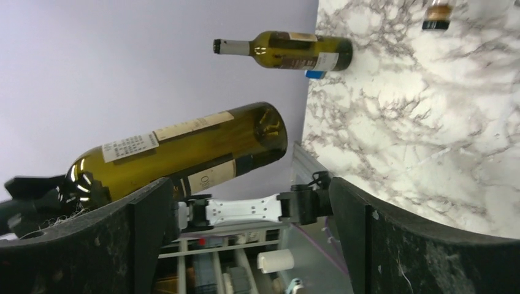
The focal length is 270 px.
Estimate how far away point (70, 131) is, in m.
0.69
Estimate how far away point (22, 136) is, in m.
0.67
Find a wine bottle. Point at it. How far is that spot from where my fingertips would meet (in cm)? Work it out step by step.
Where the fingertips would meet: at (251, 182), depth ≈ 14.9 cm
Wine bottle: at (286, 50), depth ≈ 52.7 cm
Forward = object depth − fingertip depth = 52.7 − 14.9 = 37.8 cm
Right of the fingertips ≈ 5.4 cm
Down from the fingertips ≈ -21.4 cm
Straight-line distance = √(forward² + right² + down²) = √(37.8² + 5.4² + (-21.4)²) = 43.8 cm
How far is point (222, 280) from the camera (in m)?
2.48
